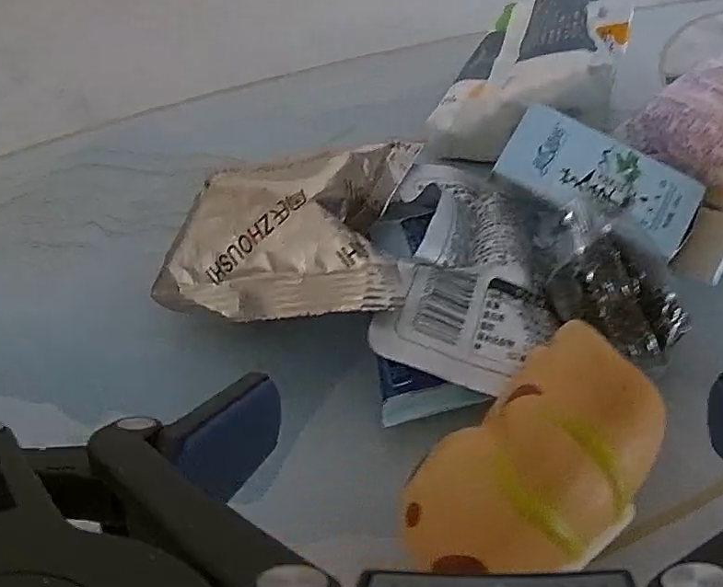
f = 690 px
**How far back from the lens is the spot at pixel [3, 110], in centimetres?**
39.1 centimetres

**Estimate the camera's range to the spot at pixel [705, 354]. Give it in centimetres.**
22.0 centimetres

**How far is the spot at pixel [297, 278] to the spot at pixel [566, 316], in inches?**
3.4 inches

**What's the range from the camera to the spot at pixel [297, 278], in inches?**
8.6 inches

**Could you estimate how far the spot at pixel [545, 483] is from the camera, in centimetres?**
15.4 centimetres

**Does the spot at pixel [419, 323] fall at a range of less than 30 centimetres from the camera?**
yep

